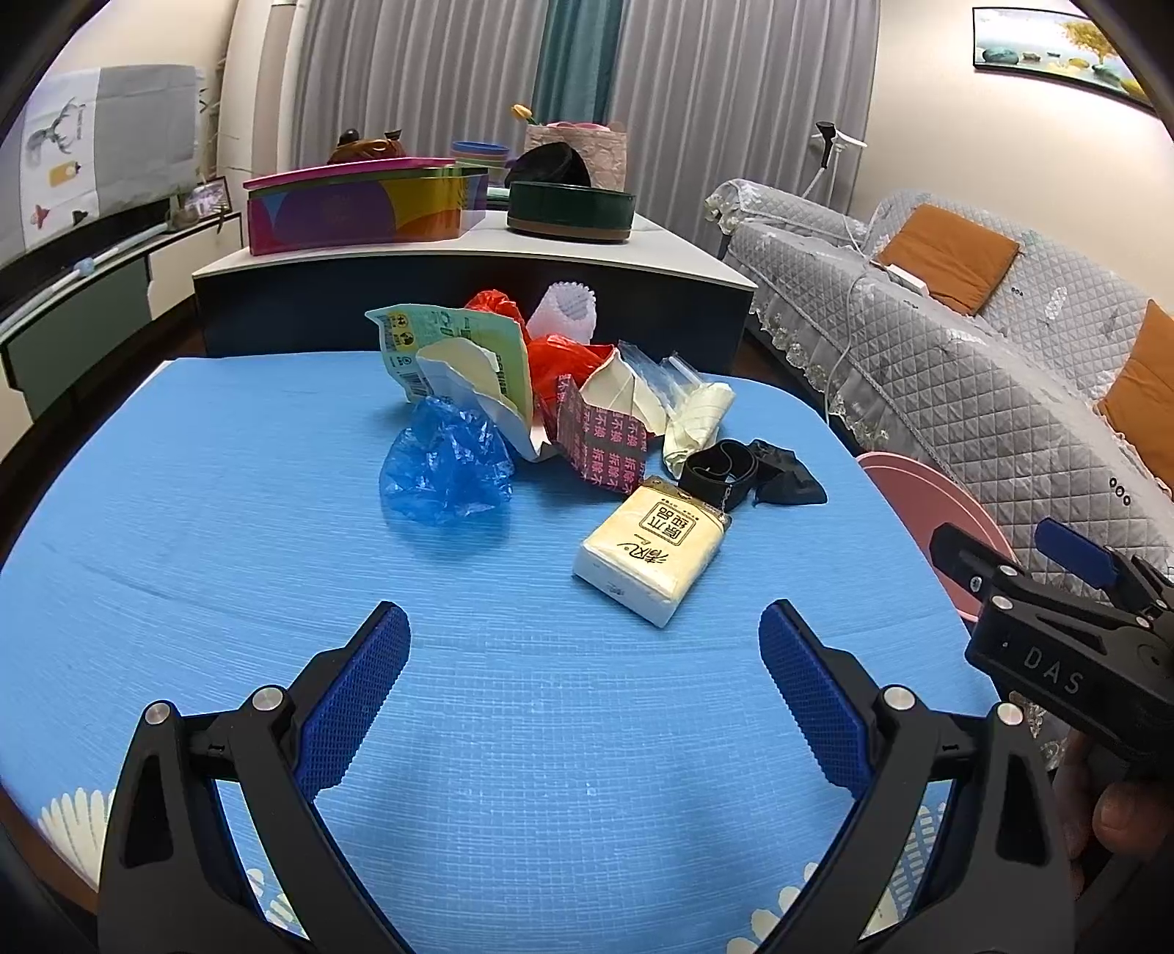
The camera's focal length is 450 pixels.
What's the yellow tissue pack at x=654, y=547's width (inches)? 2.1 in wide.
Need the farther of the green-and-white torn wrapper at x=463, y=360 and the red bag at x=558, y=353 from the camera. It's the red bag.
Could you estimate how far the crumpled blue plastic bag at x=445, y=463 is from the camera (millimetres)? The camera is 211 mm from the crumpled blue plastic bag at x=445, y=463.
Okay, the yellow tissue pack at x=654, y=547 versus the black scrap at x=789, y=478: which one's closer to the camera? The nearer one is the yellow tissue pack.
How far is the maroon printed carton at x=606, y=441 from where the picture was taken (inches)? Estimated at 10.6 in.
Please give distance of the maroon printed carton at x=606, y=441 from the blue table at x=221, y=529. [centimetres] I get 24.3 cm.
